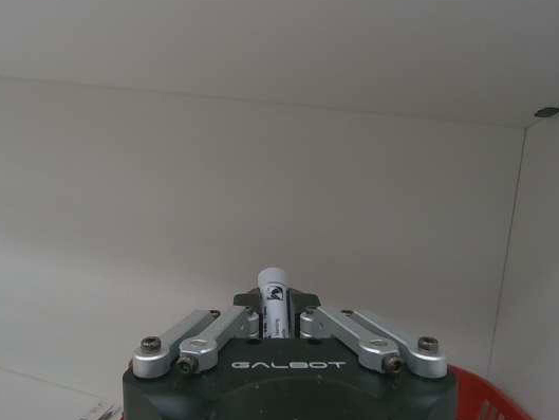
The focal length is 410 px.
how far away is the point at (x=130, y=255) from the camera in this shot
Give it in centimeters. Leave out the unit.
39.2

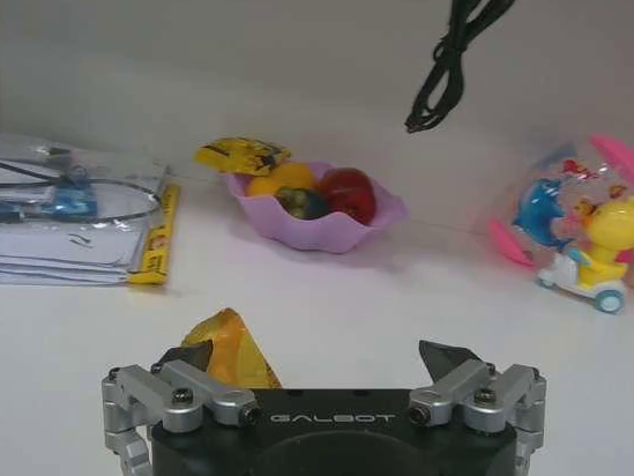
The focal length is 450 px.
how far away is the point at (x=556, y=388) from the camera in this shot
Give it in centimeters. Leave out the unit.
34.7

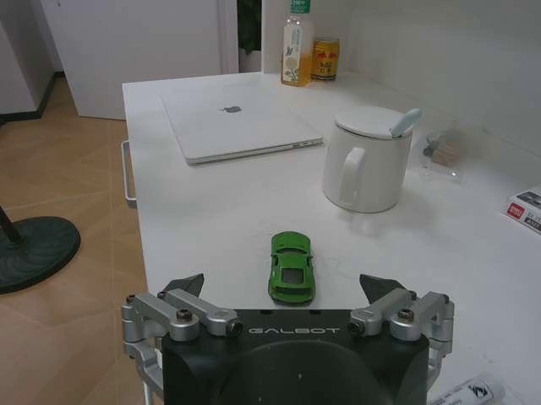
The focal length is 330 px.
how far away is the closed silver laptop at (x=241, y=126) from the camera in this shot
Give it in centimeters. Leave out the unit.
52.0

